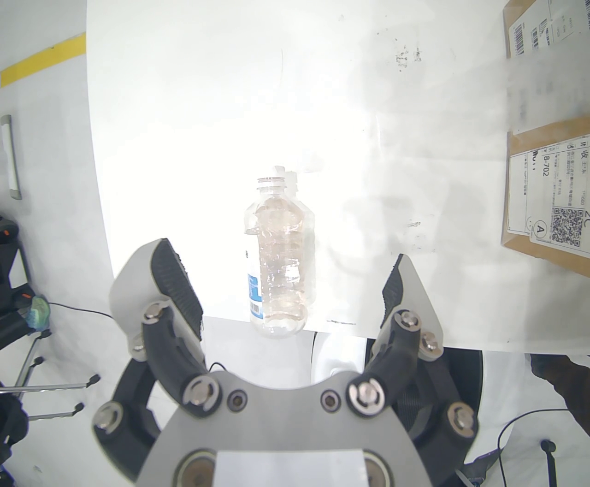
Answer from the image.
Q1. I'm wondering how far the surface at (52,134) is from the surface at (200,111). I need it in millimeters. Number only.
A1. 1434

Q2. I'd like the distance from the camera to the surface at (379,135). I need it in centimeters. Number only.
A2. 22.5

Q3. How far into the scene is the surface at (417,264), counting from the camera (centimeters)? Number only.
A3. 24.7

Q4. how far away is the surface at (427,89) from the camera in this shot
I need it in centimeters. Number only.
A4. 20.6

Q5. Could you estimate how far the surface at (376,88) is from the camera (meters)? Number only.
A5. 0.215

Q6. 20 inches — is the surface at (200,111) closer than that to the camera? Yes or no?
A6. Yes

